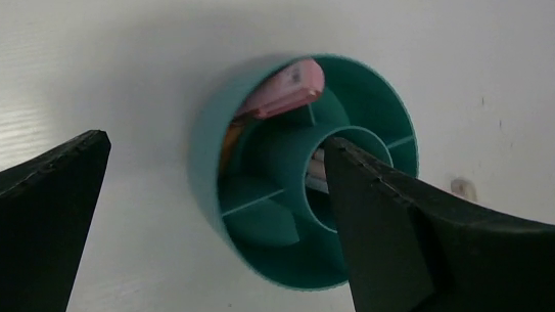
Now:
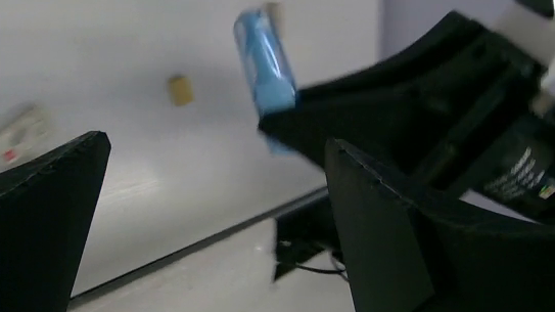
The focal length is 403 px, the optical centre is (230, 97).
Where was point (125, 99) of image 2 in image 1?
out of view
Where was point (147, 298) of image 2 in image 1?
out of view
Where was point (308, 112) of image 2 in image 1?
moved
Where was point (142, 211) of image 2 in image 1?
out of view
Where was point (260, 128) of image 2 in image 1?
moved
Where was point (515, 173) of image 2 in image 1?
out of view
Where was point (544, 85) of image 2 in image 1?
out of view
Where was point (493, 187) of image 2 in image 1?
moved
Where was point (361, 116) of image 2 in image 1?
moved
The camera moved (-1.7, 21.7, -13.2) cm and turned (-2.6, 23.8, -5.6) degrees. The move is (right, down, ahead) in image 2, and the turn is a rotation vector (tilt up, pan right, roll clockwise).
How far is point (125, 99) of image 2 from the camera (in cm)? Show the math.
Same point in image 1: out of view, so can't triangulate
Depth ≈ 45.7 cm
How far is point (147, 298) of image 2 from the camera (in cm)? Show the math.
Same point in image 1: out of view, so can't triangulate
Depth ≈ 49.7 cm
